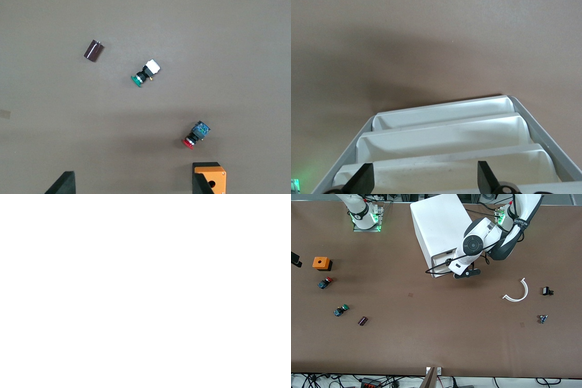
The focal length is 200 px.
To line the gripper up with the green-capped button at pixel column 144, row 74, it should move 0.00 m to the right and 0.10 m up.
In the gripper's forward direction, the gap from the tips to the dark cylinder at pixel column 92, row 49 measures 0.38 m.
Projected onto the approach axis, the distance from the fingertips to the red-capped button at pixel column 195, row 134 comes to 0.38 m.
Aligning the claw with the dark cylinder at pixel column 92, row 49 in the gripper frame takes 0.13 m to the left and 0.16 m up.
